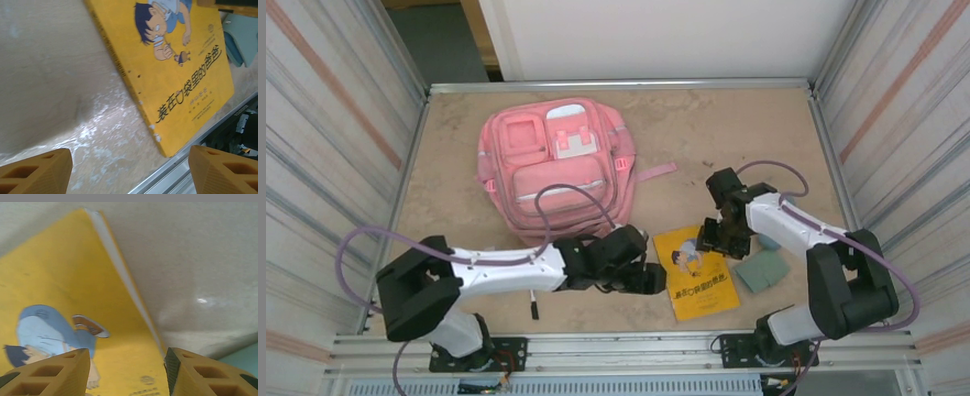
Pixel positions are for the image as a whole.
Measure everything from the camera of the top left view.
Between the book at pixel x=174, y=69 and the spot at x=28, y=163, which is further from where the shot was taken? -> The book at pixel x=174, y=69 is deeper.
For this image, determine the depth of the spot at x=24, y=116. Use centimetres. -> It's roughly 11.3 centimetres from the lens.
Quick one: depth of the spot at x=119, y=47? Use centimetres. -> Roughly 13.3 centimetres from the viewpoint.
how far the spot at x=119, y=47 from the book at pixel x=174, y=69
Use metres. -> I'd say 0.067 metres.
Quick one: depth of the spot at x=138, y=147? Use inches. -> It's roughly 6.8 inches from the lens.
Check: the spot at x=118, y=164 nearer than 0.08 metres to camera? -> Nope
